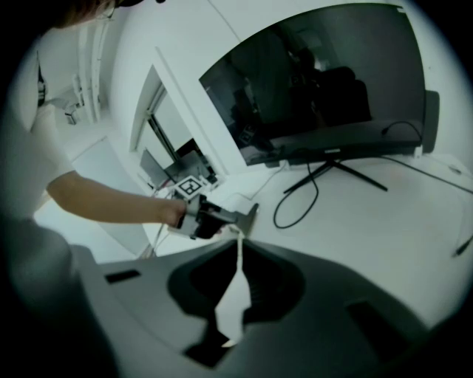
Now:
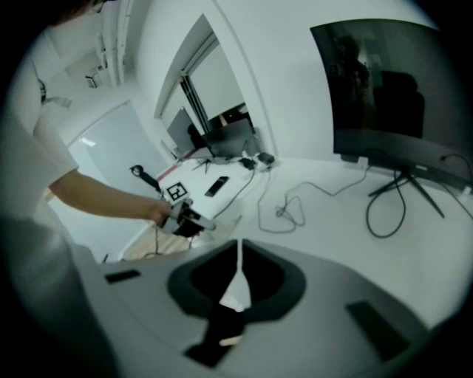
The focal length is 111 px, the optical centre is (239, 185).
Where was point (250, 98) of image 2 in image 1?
[195, 133]
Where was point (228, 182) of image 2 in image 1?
hidden
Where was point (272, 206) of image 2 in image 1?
hidden
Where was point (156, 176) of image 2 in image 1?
hidden
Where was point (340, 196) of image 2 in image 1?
[257, 198]
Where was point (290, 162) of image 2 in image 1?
[231, 179]
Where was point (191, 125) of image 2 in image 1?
[154, 161]
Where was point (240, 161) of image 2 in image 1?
hidden
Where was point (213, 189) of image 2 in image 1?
hidden
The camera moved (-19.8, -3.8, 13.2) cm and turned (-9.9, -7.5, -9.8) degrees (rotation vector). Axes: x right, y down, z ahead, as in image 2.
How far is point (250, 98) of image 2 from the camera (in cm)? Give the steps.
Match in image 1: (195, 133)
Lens distortion: too large to triangulate
Depth by eye ≈ 52.0 cm
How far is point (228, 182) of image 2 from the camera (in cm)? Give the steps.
Match in image 1: hidden, so can't triangulate
Depth by eye ≈ 59.8 cm
